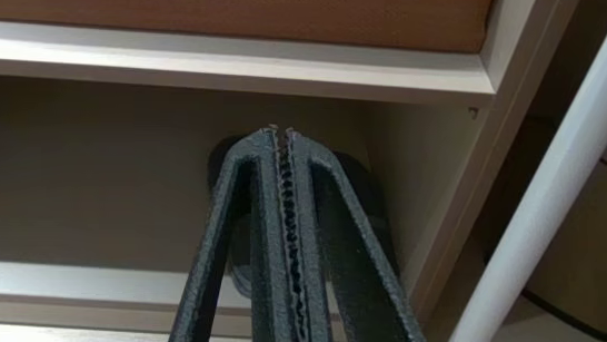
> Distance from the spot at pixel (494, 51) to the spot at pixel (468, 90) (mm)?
45 millimetres.
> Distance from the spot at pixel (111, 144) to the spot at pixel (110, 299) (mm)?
278 millimetres.
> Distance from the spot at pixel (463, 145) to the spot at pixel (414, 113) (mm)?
170 millimetres.
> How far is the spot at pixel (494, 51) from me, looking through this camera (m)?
0.686 metres.
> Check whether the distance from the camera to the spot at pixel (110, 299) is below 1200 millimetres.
Yes.
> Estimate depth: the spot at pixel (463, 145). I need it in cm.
74.3 centimetres.
